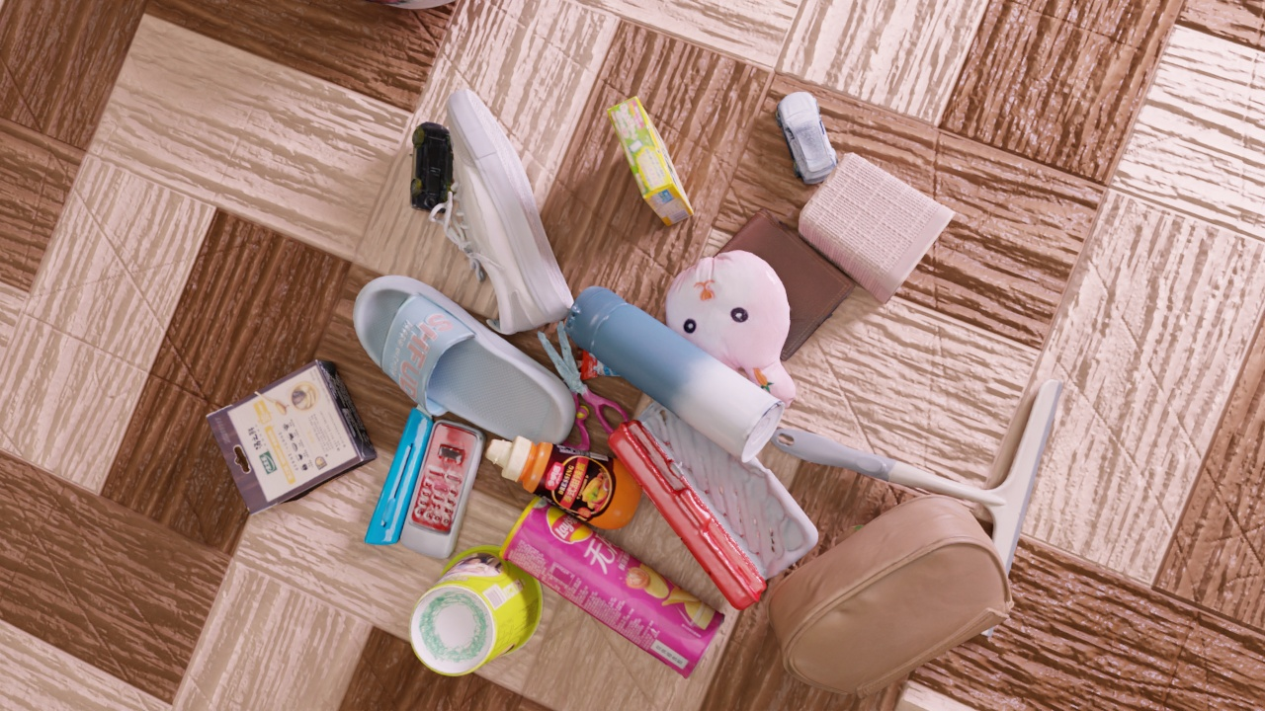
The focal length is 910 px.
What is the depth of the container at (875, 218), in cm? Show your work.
Edge pixels: (821, 183), (920, 260)
Actual size parallel to the image plane ≈ 11.6 cm
Apparent size = √((920 − 821)² + (260 − 183)²) = 125 px
Distance from the camera = focal length × actual size ÷ apparent size = 910 × 11.6 ÷ 125 = 84.4 cm
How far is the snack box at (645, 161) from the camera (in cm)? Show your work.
Edge pixels: (624, 99), (677, 223)
Actual size parallel to the image plane ≈ 12.4 cm
Apparent size = √((677 − 624)² + (223 − 99)²) = 135 px
Distance from the camera = focal length × actual size ÷ apparent size = 910 × 12.4 ÷ 135 = 83.6 cm
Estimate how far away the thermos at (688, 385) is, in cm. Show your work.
Edge pixels: (571, 306), (770, 439)
Actual size parallel to the image plane ≈ 21.8 cm
Apparent size = √((770 − 571)² + (439 − 306)²) = 239 px
Distance from the camera = focal length × actual size ÷ apparent size = 910 × 21.8 ÷ 239 = 83.0 cm
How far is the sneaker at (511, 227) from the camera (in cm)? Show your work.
Edge pixels: (450, 93), (537, 328)
Actual size parallel to the image plane ≈ 24.5 cm
Apparent size = √((537 − 450)² + (328 − 93)²) = 251 px
Distance from the camera = focal length × actual size ÷ apparent size = 910 × 24.5 ÷ 251 = 88.8 cm
